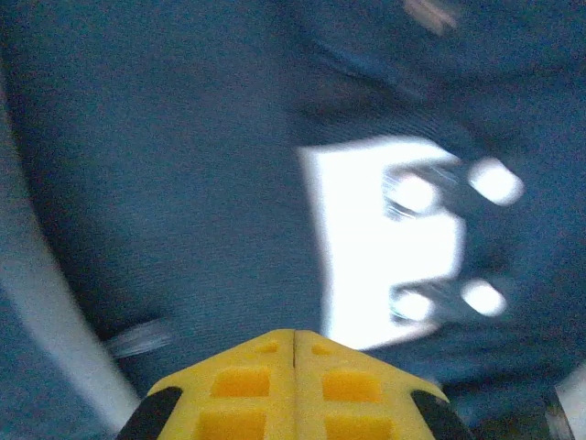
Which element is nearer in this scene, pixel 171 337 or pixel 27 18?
pixel 27 18

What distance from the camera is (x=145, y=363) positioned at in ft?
0.50

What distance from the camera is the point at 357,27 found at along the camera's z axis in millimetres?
129

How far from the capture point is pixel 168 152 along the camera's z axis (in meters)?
0.14

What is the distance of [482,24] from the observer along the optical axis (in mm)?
136

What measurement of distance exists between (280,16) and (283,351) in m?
0.11

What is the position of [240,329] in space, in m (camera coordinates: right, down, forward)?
(-0.022, 0.049, 0.158)

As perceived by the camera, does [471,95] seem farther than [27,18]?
Yes

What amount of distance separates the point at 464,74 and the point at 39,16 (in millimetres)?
155

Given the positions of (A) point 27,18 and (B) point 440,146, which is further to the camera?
(B) point 440,146

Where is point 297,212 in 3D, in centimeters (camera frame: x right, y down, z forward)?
(0.3, -0.3, 15.1)

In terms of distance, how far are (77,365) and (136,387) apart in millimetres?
26

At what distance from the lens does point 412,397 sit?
0.06 meters

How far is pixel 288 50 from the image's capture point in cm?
13.2

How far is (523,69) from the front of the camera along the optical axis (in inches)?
5.69

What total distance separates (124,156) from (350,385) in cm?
11.5

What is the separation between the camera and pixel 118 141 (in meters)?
0.14
